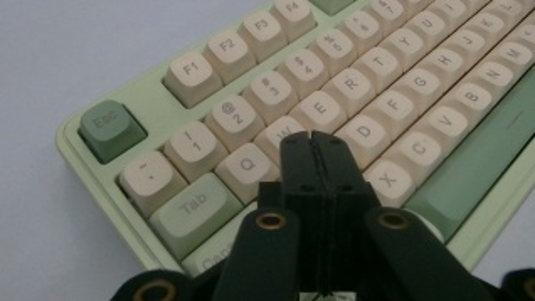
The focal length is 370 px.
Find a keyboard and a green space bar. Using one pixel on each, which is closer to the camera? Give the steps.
Keyboard: pixel (438, 52), depth: about 16.3 cm
Green space bar: pixel (444, 199), depth: about 12.6 cm
Depths: 12.6 < 16.3
Closer: green space bar
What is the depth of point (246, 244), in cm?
6.2
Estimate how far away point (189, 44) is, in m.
0.206
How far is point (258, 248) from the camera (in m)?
0.061
